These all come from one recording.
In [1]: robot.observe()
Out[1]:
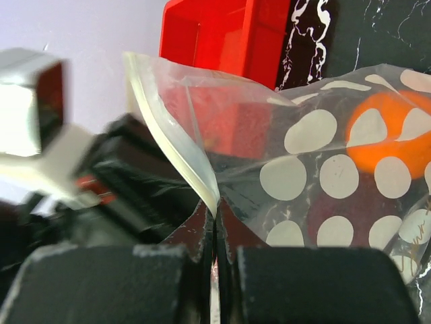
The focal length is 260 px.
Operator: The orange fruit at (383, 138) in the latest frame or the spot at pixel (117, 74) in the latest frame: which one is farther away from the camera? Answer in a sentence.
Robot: Between the orange fruit at (383, 138) in the latest frame and the spot at pixel (117, 74) in the latest frame, the greater distance from the camera belongs to the spot at pixel (117, 74) in the latest frame.
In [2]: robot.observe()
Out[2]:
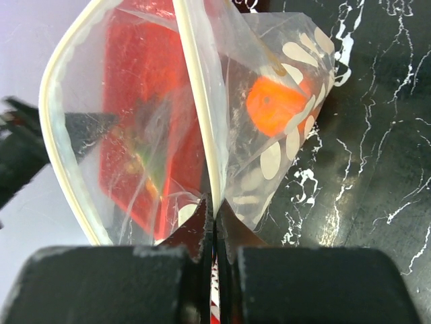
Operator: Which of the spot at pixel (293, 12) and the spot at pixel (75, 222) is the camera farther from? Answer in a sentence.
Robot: From the camera's viewpoint, the farther of the spot at pixel (293, 12) and the spot at pixel (75, 222) is the spot at pixel (75, 222).
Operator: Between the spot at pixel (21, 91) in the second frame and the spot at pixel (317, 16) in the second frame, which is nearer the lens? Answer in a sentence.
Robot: Measured from the camera, the closer of the spot at pixel (317, 16) in the second frame and the spot at pixel (21, 91) in the second frame is the spot at pixel (317, 16) in the second frame.
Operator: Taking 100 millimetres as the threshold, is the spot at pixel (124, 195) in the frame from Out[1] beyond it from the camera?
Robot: yes
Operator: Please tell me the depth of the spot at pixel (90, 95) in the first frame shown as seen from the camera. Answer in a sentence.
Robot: The scene depth at the spot at pixel (90, 95) in the first frame shown is 608 millimetres.
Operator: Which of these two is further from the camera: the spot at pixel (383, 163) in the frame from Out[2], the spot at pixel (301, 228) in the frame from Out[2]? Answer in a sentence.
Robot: As for the spot at pixel (383, 163) in the frame from Out[2] and the spot at pixel (301, 228) in the frame from Out[2], the farther away is the spot at pixel (301, 228) in the frame from Out[2].
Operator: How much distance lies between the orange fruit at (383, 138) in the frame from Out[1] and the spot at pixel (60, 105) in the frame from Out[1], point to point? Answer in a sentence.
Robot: In the real scene, the orange fruit at (383, 138) in the frame from Out[1] and the spot at pixel (60, 105) in the frame from Out[1] are separated by 224 millimetres, point to point.
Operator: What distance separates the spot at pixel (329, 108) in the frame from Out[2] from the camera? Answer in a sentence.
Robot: The z-distance from the camera to the spot at pixel (329, 108) in the frame from Out[2] is 278 millimetres.
